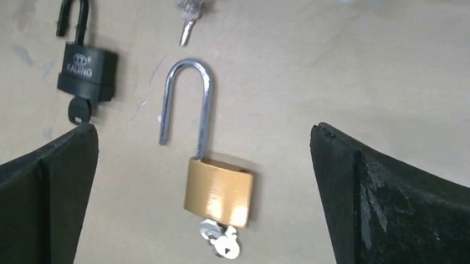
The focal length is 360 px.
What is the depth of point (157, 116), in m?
0.331
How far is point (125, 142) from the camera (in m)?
0.351
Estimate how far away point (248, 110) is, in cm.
29.0
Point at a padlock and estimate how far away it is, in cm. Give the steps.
Position in the image: (87, 75)
Endpoints: (64, 56), (117, 55)
Size in the image = sqrt((117 - 64)^2 + (56 - 55)^2) = 53 px
Physical size: about 5.2 cm
Distance from the camera = focal length * physical size / size in the image = 360 * 5.2 / 53 = 35.3 cm
